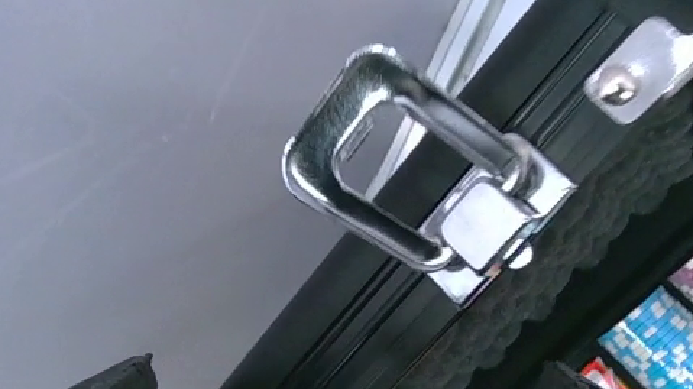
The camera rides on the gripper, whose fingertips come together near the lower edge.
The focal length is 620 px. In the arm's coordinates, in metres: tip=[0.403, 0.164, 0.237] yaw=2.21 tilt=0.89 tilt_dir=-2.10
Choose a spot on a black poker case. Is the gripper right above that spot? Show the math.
Black poker case: pixel (376, 331)
Spot straight below the gripper: (346, 370)
Gap right in the image: about 0.019 m
Gap up in the image: about 0.014 m
Image right, in the arm's axes = (cos(yaw), sin(yaw)) = (cos(2.21), sin(2.21)) = (-0.597, 0.803)
Image up, in the arm's axes = (-sin(yaw), cos(yaw)) = (-0.803, -0.597)
Move = gap right * image right + gap up * image up = 0.019 * (-0.597, 0.803) + 0.014 * (-0.803, -0.597) = (-0.023, 0.007) m
Target = tip + move = (0.403, 0.164) + (-0.023, 0.007) = (0.380, 0.171) m
Distance to move = sqrt((-0.023)^2 + 0.007^2) = 0.024 m
Lined up (within 0.02 m)? 0.024 >= 0.02, so no
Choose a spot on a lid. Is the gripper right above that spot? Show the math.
Lid: pixel (585, 119)
Spot straight below the gripper: (346, 370)
Gap right in the image: about 0.056 m
Gap up in the image: about 0.050 m
Image right, in the arm's axes = (cos(yaw), sin(yaw)) = (cos(2.21), sin(2.21)) = (-0.597, 0.803)
Image up, in the arm's axes = (-sin(yaw), cos(yaw)) = (-0.803, -0.597)
Move = gap right * image right + gap up * image up = 0.056 * (-0.597, 0.803) + 0.050 * (-0.803, -0.597) = (-0.074, 0.015) m
Target = tip + move = (0.403, 0.164) + (-0.074, 0.015) = (0.329, 0.179) m
Distance to move = sqrt((-0.074)^2 + 0.015^2) = 0.076 m
Lined up (within 0.02 m)? 0.076 >= 0.02, so no
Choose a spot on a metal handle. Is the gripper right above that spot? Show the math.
Metal handle: pixel (376, 81)
Spot straight below the gripper: (346, 370)
Gap right in the image: about 0.031 m
Gap up in the image: about 0.053 m
Image right, in the arm's axes = (cos(yaw), sin(yaw)) = (cos(2.21), sin(2.21)) = (-0.597, 0.803)
Image up, in the arm's axes = (-sin(yaw), cos(yaw)) = (-0.803, -0.597)
Move = gap right * image right + gap up * image up = 0.031 * (-0.597, 0.803) + 0.053 * (-0.803, -0.597) = (-0.061, -0.007) m
Target = tip + move = (0.403, 0.164) + (-0.061, -0.007) = (0.342, 0.157) m
Distance to move = sqrt((-0.061)^2 + (-0.007)^2) = 0.061 m
Lined up (within 0.02 m)? 0.061 >= 0.02, so no
